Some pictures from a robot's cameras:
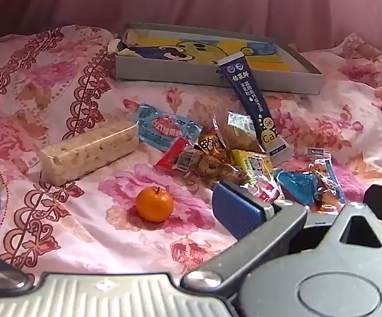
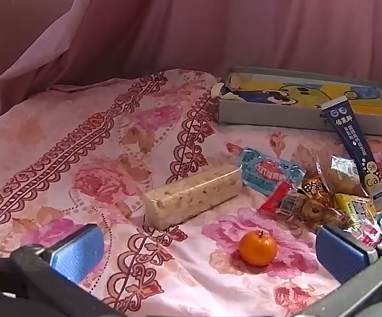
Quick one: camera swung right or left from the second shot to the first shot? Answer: right
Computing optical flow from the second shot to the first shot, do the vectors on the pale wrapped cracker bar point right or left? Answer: left
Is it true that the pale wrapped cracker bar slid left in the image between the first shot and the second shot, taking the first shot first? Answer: no
